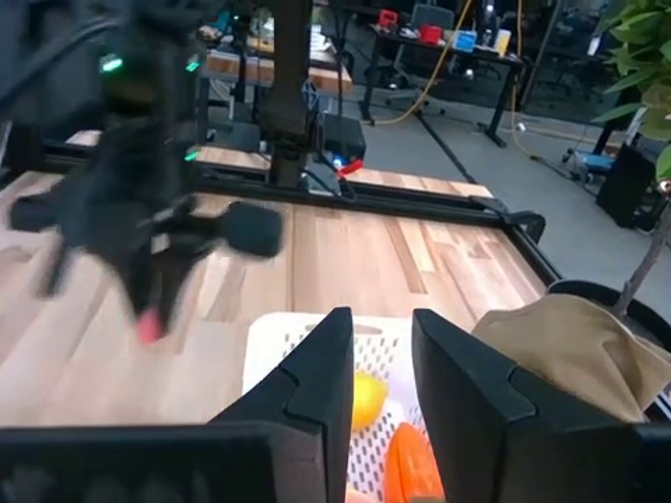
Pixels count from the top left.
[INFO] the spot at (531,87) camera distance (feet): 15.9
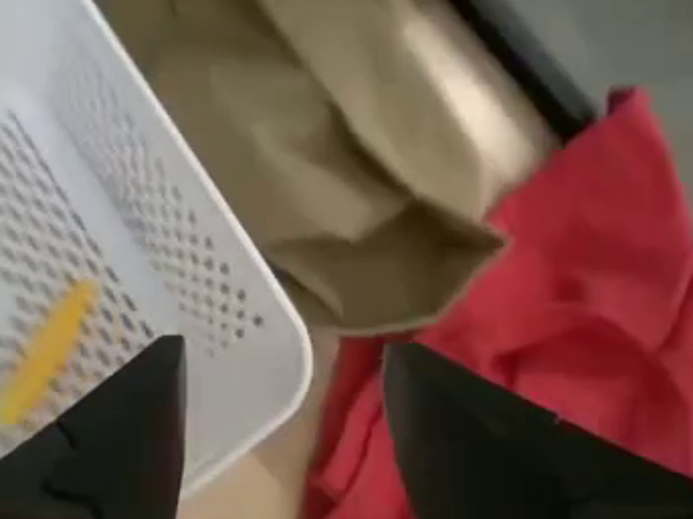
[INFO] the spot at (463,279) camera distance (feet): 1.0
